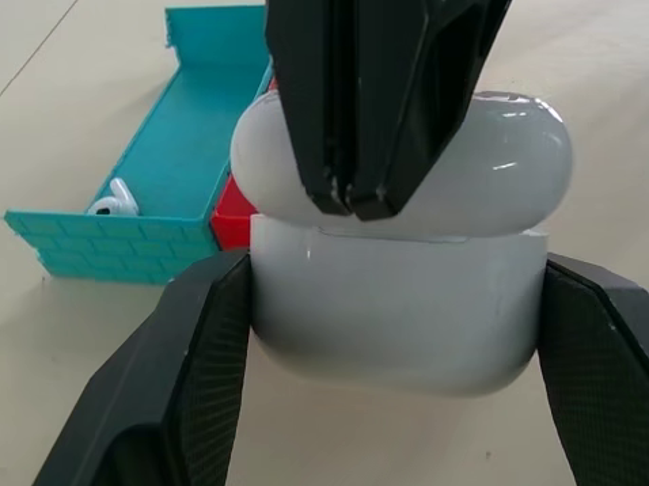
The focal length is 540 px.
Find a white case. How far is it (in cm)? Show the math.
Location: (397, 314)
Opposite edges: (250, 243), (546, 243)
Apparent size = 546 - 250 = 296 px
Actual size ≈ 5.0 cm
Distance = focal length * actual size / apparent size = 540 * 5.0 / 296 = 9.1 cm
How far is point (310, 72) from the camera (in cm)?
6.8
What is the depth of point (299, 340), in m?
0.090
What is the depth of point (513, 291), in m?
0.085
